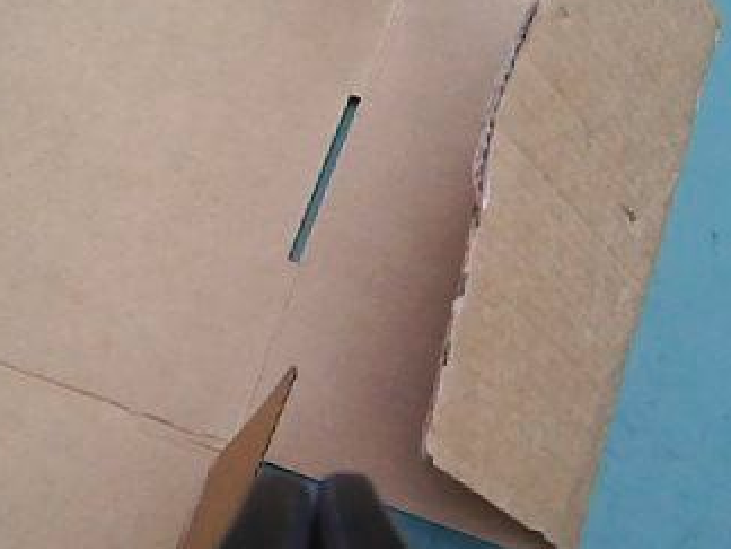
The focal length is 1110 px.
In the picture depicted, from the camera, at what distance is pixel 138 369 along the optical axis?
33.3 centimetres

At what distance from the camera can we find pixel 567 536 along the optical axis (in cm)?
31.3

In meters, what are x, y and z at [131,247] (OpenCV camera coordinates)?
(-0.073, -0.009, 0.346)

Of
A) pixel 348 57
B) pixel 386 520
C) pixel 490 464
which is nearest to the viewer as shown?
pixel 386 520

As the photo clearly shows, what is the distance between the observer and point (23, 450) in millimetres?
324

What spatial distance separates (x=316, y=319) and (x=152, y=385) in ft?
0.175

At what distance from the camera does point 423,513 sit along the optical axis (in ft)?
1.052

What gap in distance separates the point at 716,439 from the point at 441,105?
0.132 meters

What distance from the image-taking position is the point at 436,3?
376 mm

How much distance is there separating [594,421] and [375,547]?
8.89 inches

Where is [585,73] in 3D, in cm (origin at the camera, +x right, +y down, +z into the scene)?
(5.8, -5.3, 29.9)

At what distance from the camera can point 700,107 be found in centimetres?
36.5

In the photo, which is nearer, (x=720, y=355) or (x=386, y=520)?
(x=386, y=520)

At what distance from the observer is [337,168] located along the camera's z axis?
1.167 feet

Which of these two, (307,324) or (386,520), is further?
(307,324)

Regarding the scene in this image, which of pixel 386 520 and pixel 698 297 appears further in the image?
pixel 698 297

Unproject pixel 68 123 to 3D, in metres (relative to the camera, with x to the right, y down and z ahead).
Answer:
(-0.097, -0.050, 0.360)

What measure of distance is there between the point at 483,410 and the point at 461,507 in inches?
2.65

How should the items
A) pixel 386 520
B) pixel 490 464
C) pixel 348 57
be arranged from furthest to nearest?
1. pixel 348 57
2. pixel 490 464
3. pixel 386 520

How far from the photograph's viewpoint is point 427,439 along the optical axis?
24.6 centimetres

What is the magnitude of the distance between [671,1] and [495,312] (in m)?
0.124

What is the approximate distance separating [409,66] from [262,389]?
11.8cm

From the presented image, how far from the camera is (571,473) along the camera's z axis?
0.307 metres
